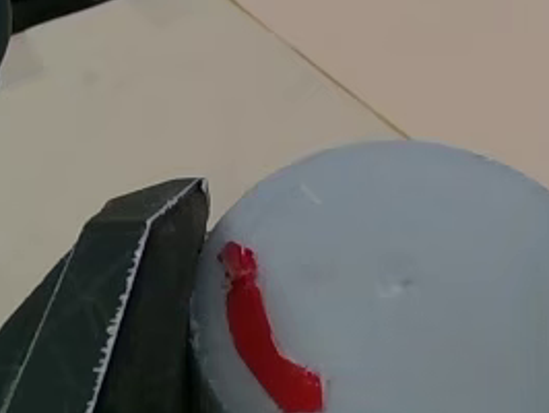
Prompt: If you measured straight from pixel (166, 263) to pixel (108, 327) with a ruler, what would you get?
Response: About 0.014 meters.

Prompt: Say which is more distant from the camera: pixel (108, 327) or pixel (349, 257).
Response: Pixel (349, 257).

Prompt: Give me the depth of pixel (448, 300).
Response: About 0.083 meters.

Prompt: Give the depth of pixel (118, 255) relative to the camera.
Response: About 0.073 meters.

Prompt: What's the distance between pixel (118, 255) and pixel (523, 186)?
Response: About 0.048 meters.

